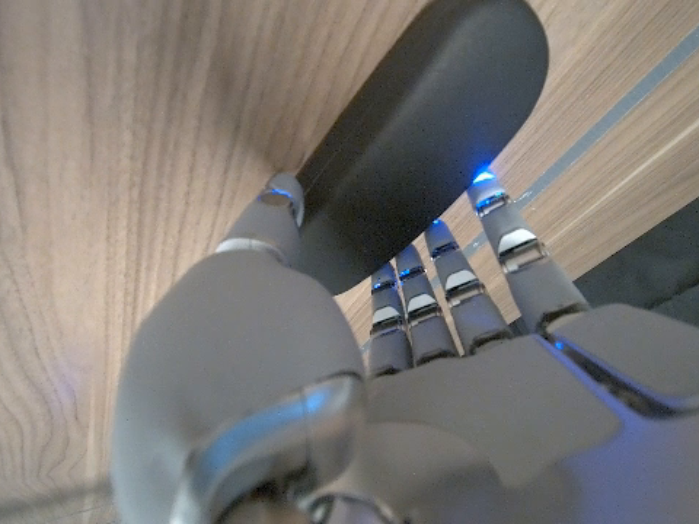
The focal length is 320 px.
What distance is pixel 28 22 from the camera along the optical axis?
9.3 centimetres

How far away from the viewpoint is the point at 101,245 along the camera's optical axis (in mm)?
155

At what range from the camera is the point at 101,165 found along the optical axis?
127 millimetres

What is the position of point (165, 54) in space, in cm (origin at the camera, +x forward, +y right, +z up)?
(10.8, -5.9, 6.1)

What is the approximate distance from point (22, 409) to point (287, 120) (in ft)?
0.967

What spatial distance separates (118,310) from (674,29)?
0.333m

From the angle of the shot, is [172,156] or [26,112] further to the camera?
[172,156]

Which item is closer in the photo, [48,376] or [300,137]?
[300,137]

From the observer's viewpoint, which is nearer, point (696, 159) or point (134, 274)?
point (134, 274)

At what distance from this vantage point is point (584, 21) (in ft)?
0.482

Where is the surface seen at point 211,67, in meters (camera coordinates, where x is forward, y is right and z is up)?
(0.115, -0.047, 0.061)

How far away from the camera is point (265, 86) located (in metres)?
0.125

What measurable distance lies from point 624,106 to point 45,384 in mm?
422

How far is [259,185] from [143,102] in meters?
0.054

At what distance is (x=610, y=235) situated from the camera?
366mm

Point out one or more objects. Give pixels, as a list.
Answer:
- case (427, 130)

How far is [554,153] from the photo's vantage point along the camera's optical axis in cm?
21.5

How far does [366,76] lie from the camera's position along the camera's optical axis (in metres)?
0.135
